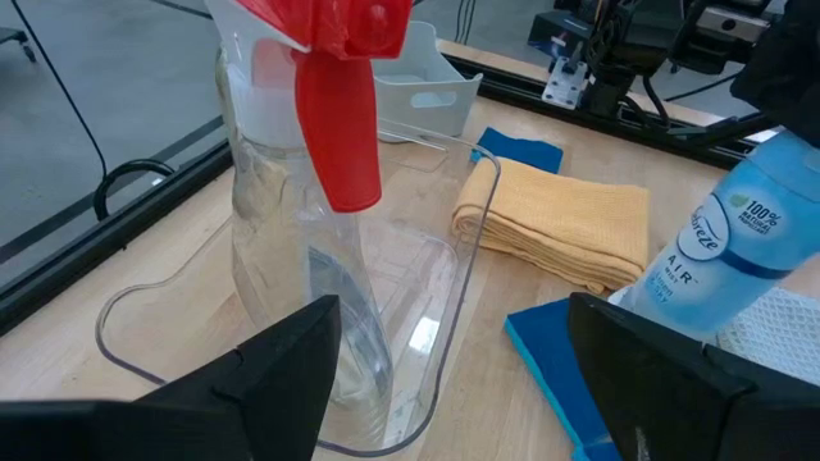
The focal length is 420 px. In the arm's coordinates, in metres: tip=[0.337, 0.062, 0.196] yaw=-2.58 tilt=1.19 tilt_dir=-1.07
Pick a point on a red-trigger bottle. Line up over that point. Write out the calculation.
Red-trigger bottle: at (301, 218)
Going straight down, the gripper lands: below the image
Gap right in the image ~ -0.047 m
Gap up in the image ~ 0.038 m
Image right, in the arm's axes = (cos(yaw), sin(yaw)) = (cos(-2.58), sin(-2.58)) = (-0.846, -0.533)
Image up, in the arm's axes = (-sin(yaw), cos(yaw)) = (0.533, -0.846)
Move = gap right * image right + gap up * image up = -0.047 * (-0.846, -0.533) + 0.038 * (0.533, -0.846) = (0.060, -0.007) m
Target = tip + move = (0.337, 0.062) + (0.060, -0.007) = (0.397, 0.055) m
Length of the move = sqrt(0.060**2 + (-0.007)**2) = 0.060 m
Already lined up (within 0.02 m)? 0.060 >= 0.02, so no
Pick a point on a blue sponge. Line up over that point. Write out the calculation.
Blue sponge: at (551, 352)
Going straight down, the gripper lands: below the image
Gap right in the image ~ 0.120 m
Gap up in the image ~ 0.108 m
Image right, in the arm's axes = (cos(yaw), sin(yaw)) = (cos(-2.58), sin(-2.58)) = (-0.846, -0.533)
Image up, in the arm's axes = (-sin(yaw), cos(yaw)) = (0.533, -0.846)
Move = gap right * image right + gap up * image up = 0.120 * (-0.846, -0.533) + 0.108 * (0.533, -0.846) = (-0.044, -0.155) m
Target = tip + move = (0.337, 0.062) + (-0.044, -0.155) = (0.293, -0.093) m
Length of the move = sqrt((-0.044)**2 + (-0.155)**2) = 0.161 m
Already lined up (within 0.02 m)? 0.161 >= 0.02, so no
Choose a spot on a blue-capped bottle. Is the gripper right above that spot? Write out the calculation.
Blue-capped bottle: at (724, 261)
Going straight down, the gripper lands: below the image
Gap right in the image ~ 0.180 m
Gap up in the image ~ 0.099 m
Image right, in the arm's axes = (cos(yaw), sin(yaw)) = (cos(-2.58), sin(-2.58)) = (-0.846, -0.533)
Image up, in the arm's axes = (-sin(yaw), cos(yaw)) = (0.533, -0.846)
Move = gap right * image right + gap up * image up = 0.180 * (-0.846, -0.533) + 0.099 * (0.533, -0.846) = (-0.100, -0.180) m
Target = tip + move = (0.337, 0.062) + (-0.100, -0.180) = (0.237, -0.118) m
Length of the move = sqrt((-0.100)**2 + (-0.180)**2) = 0.206 m
Lined up (within 0.02 m)? 0.206 >= 0.02, so no
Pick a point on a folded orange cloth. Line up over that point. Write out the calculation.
Folded orange cloth: at (557, 223)
Going straight down, the gripper lands: below the image
Gap right in the image ~ 0.150 m
Gap up in the image ~ 0.236 m
Image right, in the arm's axes = (cos(yaw), sin(yaw)) = (cos(-2.58), sin(-2.58)) = (-0.846, -0.533)
Image up, in the arm's axes = (-sin(yaw), cos(yaw)) = (0.533, -0.846)
Move = gap right * image right + gap up * image up = 0.150 * (-0.846, -0.533) + 0.236 * (0.533, -0.846) = (-0.001, -0.280) m
Target = tip + move = (0.337, 0.062) + (-0.001, -0.280) = (0.336, -0.218) m
Length of the move = sqrt((-0.001)**2 + (-0.280)**2) = 0.280 m
Already lined up (within 0.02 m)? 0.280 >= 0.02, so no
